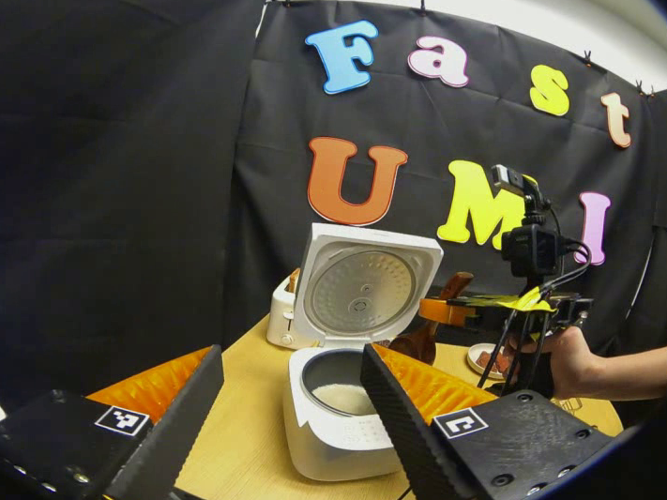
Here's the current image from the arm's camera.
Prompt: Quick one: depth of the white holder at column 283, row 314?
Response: 25.8 inches.

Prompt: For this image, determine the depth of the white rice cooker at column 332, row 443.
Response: 9.7 inches.

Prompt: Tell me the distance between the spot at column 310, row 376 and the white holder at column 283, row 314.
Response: 9.6 inches.

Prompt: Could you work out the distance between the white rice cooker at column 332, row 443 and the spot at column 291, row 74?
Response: 42.4 inches.

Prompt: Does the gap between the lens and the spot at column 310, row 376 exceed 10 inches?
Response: Yes.

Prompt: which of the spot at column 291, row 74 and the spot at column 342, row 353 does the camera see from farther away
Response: The spot at column 291, row 74.

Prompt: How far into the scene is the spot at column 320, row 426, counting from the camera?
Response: 10.7 inches.

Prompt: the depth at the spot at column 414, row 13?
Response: 29.0 inches.

